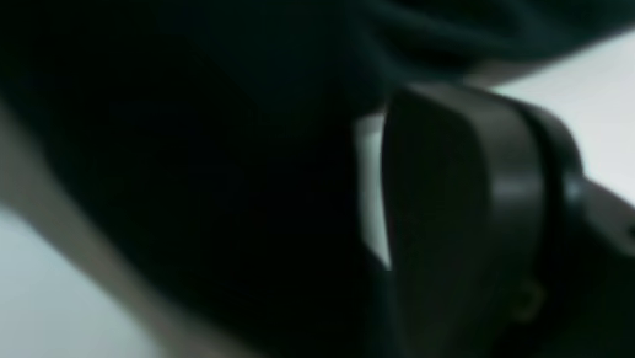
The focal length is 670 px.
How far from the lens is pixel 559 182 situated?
0.080 meters

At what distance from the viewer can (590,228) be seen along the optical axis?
7.9cm

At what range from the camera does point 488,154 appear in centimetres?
7.9

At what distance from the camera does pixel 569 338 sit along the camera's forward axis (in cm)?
8.2

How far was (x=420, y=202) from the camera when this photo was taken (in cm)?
9.3

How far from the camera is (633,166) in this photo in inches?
9.78

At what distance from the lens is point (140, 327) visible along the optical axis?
0.155 metres
